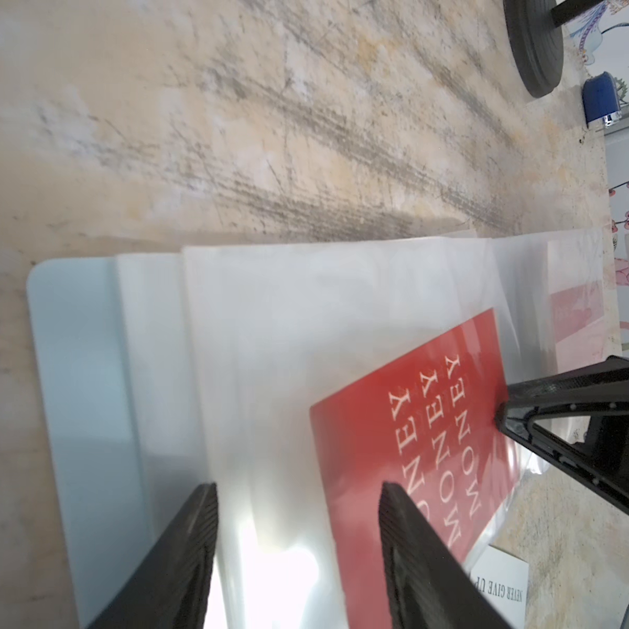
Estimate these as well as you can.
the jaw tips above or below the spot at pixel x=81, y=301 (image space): below
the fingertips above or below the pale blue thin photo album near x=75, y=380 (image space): below
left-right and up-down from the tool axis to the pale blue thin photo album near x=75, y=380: 2.1 in left; 1.4 in up
